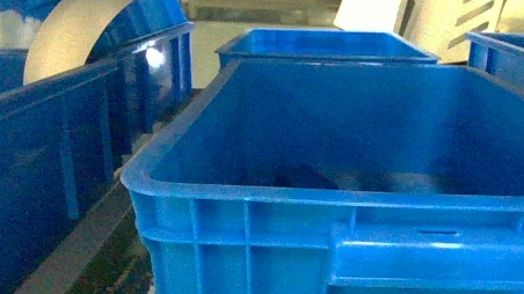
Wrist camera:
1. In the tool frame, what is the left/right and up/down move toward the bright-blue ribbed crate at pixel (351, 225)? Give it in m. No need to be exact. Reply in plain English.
Shift 0.01 meters to the right and 0.07 meters down.
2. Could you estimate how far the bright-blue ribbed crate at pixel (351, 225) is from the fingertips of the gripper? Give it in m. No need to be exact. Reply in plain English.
Looks like 0.13 meters.
